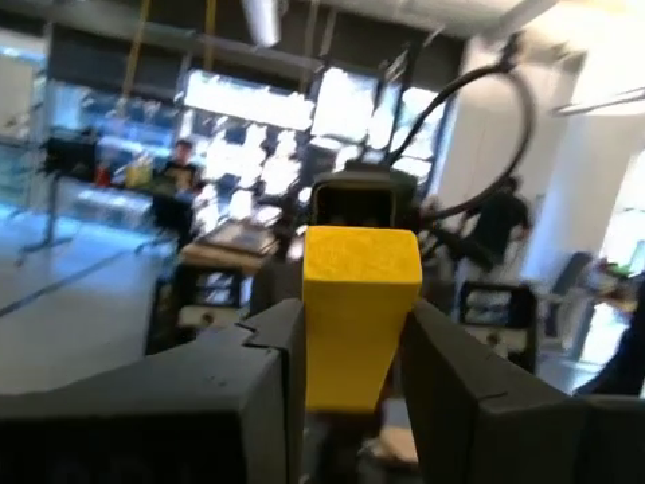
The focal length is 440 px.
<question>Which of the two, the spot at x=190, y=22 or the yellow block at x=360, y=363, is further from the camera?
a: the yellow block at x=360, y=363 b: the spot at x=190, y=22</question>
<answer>b</answer>
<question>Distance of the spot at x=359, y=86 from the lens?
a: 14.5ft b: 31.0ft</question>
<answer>a</answer>
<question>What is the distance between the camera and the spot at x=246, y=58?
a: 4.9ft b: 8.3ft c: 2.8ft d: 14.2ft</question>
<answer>d</answer>
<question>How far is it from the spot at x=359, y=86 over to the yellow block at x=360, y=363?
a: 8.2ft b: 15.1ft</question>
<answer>b</answer>
